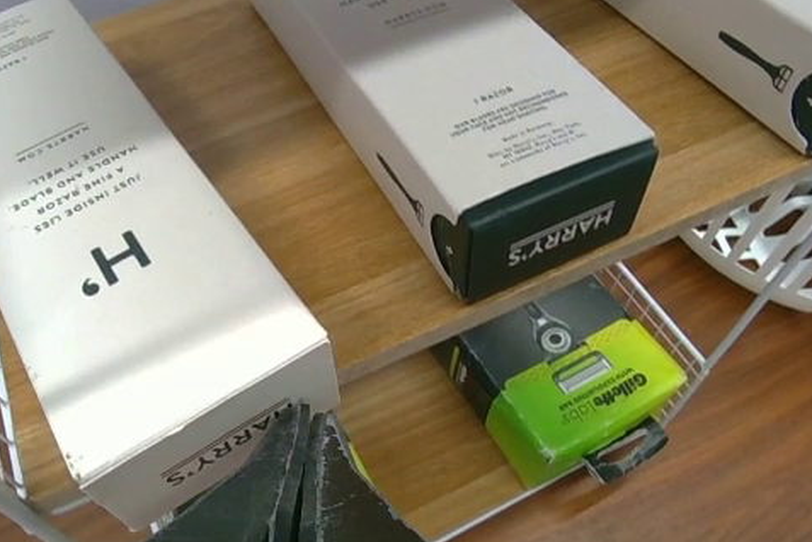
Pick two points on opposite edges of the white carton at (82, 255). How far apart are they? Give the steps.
Physical span ≈ 5.5 cm
Endpoints: (0, 306), (206, 179)
Apparent span = √((206 - 0)² + (306 - 179)²) = 242 px
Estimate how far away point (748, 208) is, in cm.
49.7
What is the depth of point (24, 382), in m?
0.173
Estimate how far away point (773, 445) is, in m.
0.412
